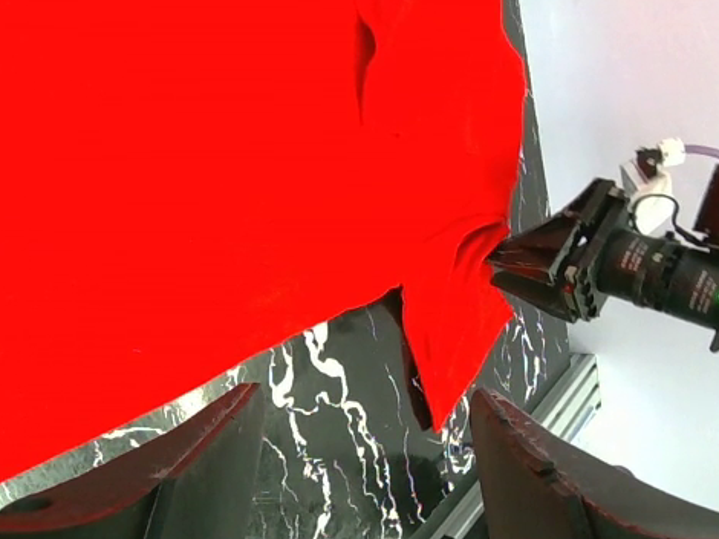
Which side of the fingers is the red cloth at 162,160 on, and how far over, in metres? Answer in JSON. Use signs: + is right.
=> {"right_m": -0.108}
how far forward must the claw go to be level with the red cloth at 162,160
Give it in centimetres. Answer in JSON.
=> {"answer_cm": 17.9}
